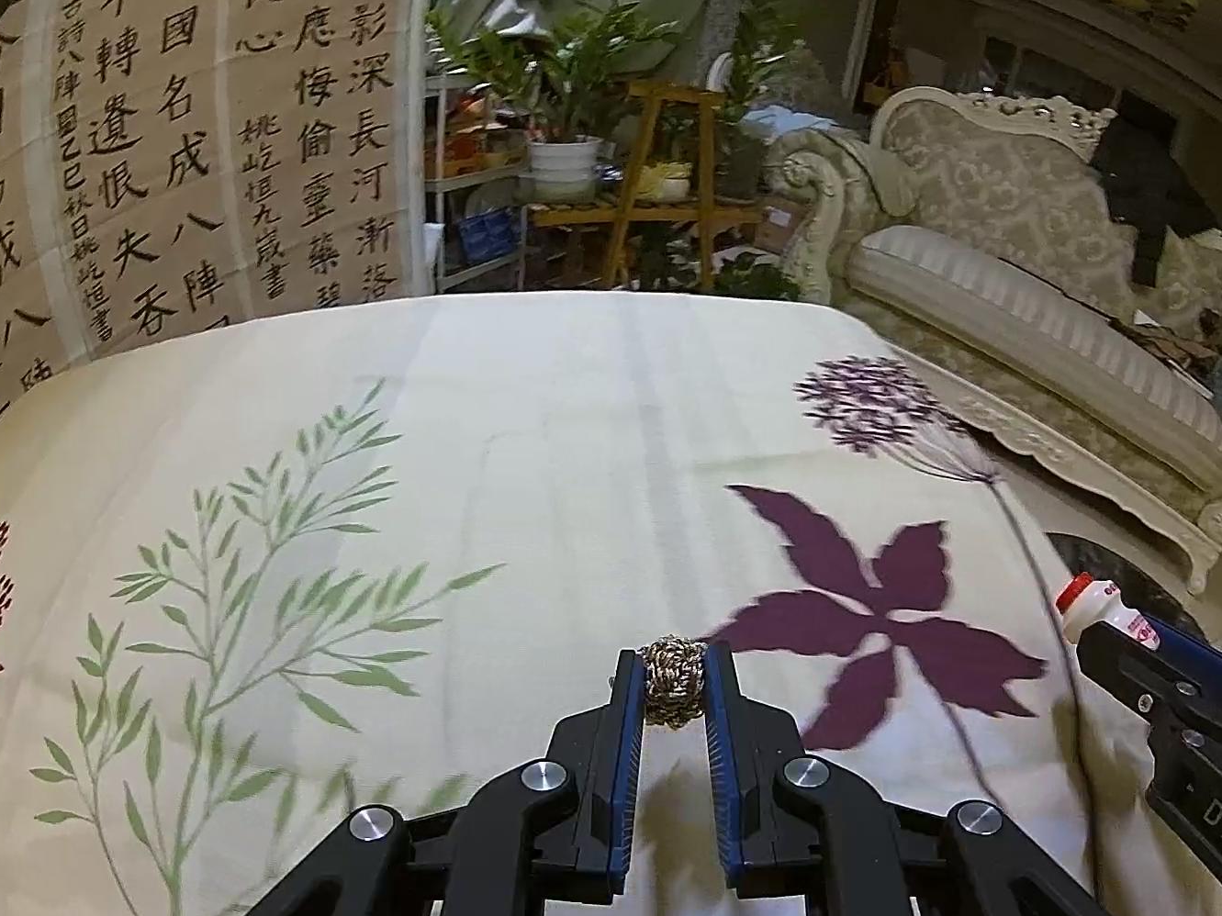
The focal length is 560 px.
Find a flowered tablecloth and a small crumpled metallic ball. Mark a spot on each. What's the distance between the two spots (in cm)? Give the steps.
Flowered tablecloth: at (483, 481), depth ≈ 21.9 cm
Small crumpled metallic ball: at (671, 678), depth ≈ 12.5 cm
Difference in the image plane ≈ 9.3 cm
Depth difference = 21.9 - 12.5 = 9.4 cm
Total distance = √(difference in the image plane² + depth difference²) = √(9.3² + 9.4²) = 13.2 cm
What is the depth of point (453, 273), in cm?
118.8
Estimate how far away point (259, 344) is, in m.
0.283
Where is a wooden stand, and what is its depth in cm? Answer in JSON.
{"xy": [637, 156], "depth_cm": 93.5}
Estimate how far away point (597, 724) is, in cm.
9.2
